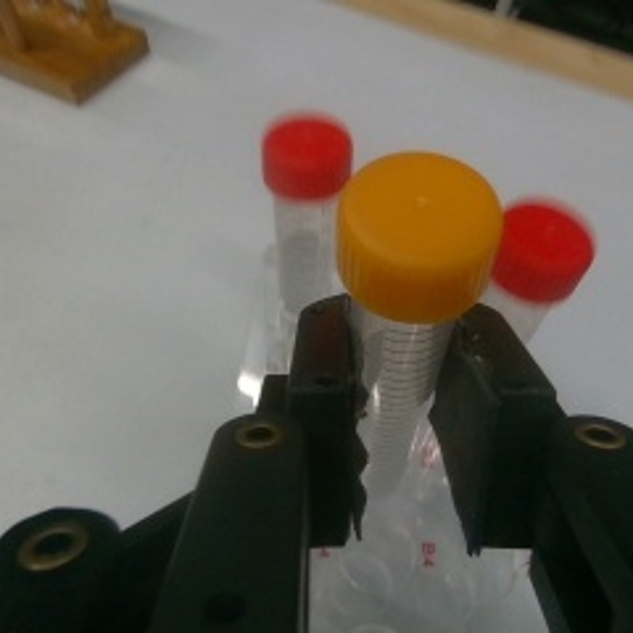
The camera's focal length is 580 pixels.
Operator: If the arm slides the orange cap at column 420, row 217 to the right in the image, does that move it away from or toward the red cap at column 544, row 257?
Robot: toward
Operator: A person stands in front of the camera, facing it. Which of their hands, left or right, is nearer to the orange cap at column 420, row 217?
Robot: left
Operator: With x increasing rightward, is the step dx from the image centre to the red cap at column 544, row 257 positive?
Robot: yes
